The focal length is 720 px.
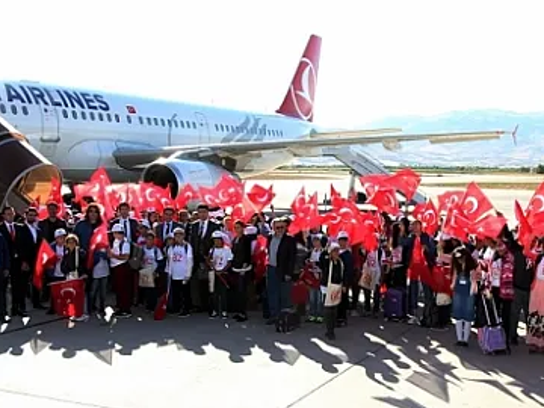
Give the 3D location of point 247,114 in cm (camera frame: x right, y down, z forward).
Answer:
(-101, -378, 3071)

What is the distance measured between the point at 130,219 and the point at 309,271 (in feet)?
11.0

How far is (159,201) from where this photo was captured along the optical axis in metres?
14.9

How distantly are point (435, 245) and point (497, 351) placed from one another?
2556mm

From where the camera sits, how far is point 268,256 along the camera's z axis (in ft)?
36.4

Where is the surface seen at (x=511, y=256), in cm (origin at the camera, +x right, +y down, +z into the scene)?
(330, 72, 961)

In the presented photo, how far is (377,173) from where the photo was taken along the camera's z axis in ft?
88.4

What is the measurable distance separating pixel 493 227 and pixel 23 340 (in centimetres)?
679

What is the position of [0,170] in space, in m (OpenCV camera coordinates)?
(-5.09, -0.64, 14.28)

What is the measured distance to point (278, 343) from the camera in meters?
9.71

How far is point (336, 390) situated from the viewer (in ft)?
24.9

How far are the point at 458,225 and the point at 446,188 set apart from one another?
1949 inches

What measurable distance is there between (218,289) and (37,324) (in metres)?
2.66

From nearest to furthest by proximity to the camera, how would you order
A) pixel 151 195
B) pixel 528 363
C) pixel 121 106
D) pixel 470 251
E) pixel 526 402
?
pixel 526 402
pixel 528 363
pixel 470 251
pixel 151 195
pixel 121 106

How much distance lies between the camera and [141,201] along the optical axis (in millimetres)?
14799

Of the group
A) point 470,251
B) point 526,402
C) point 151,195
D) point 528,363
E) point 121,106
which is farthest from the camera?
point 121,106

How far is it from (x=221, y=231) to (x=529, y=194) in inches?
1684

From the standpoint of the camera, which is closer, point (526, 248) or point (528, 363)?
point (528, 363)

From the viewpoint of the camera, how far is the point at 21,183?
14.6m

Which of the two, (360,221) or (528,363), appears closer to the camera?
(528,363)

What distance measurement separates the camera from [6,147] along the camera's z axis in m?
14.5

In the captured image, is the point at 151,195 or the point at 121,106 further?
the point at 121,106

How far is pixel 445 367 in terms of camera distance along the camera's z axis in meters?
8.53
